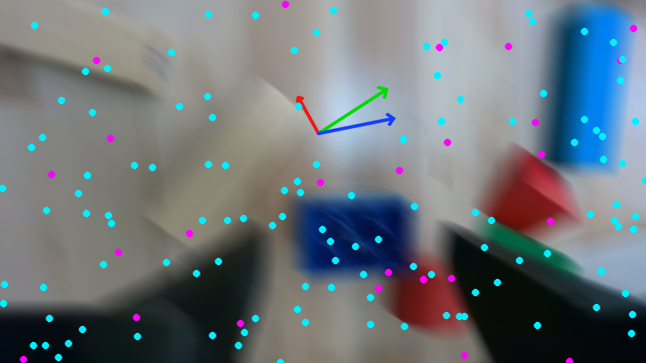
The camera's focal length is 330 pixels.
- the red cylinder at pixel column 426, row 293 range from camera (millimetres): 151
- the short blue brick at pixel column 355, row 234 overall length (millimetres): 47
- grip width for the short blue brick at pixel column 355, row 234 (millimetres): 33
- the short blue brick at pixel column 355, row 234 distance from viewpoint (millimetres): 140
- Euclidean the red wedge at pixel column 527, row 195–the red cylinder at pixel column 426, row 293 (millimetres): 67
